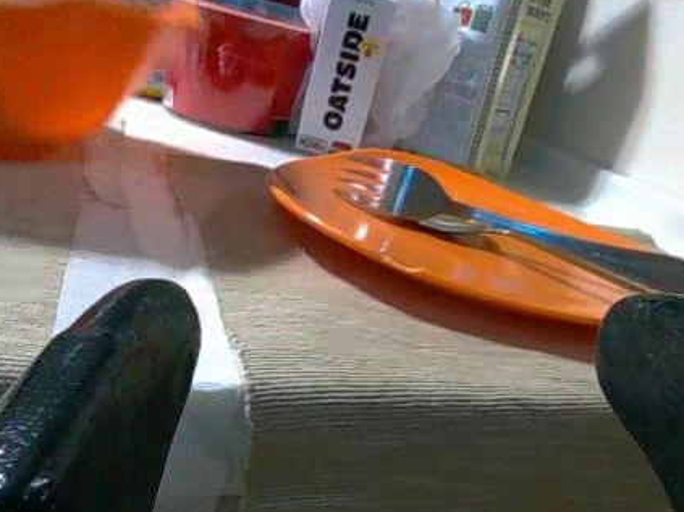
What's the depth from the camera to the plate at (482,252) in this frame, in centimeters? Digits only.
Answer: 32.1
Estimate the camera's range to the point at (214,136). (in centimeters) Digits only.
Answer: 45.9
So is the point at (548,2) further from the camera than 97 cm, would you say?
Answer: no
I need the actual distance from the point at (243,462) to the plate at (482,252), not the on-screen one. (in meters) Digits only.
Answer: 0.189
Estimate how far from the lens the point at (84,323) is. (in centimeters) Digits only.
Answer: 7.9
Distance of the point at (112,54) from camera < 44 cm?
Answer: yes
